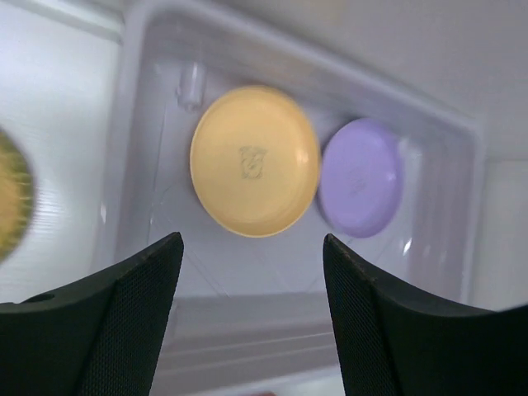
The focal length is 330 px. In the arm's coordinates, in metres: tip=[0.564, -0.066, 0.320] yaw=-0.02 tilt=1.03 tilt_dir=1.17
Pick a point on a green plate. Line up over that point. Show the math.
Green plate: pixel (17, 193)
Spot straight below the gripper: (135, 222)
Gap right in the picture: about -0.116 m
Gap up in the picture: about 0.031 m
Picture right, in the arm's axes = (cos(yaw), sin(yaw)) = (cos(-0.02), sin(-0.02)) = (1.000, -0.020)
Picture up, in the arm's axes = (-sin(yaw), cos(yaw)) = (0.020, 1.000)
Move = gap right * picture right + gap up * picture up = -0.116 * (1.000, -0.020) + 0.031 * (0.020, 1.000) = (-0.115, 0.033) m
Target = tip + move = (0.564, -0.066) + (-0.115, 0.033) = (0.449, -0.033) m
Length of the move = sqrt((-0.115)^2 + 0.033^2) = 0.120 m
Already lined up (within 0.02 m)? 0.120 >= 0.02, so no
